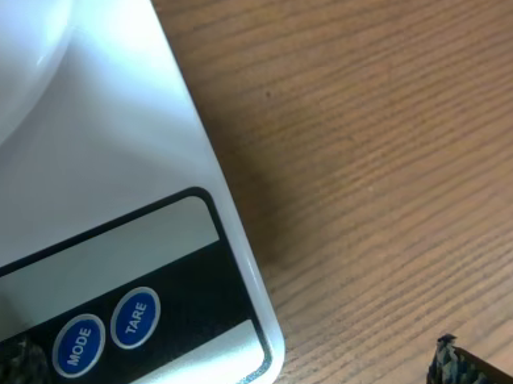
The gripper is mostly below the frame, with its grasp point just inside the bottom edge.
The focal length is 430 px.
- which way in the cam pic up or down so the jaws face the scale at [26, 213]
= up
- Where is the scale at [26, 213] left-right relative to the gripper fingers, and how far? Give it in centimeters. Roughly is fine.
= left: 5
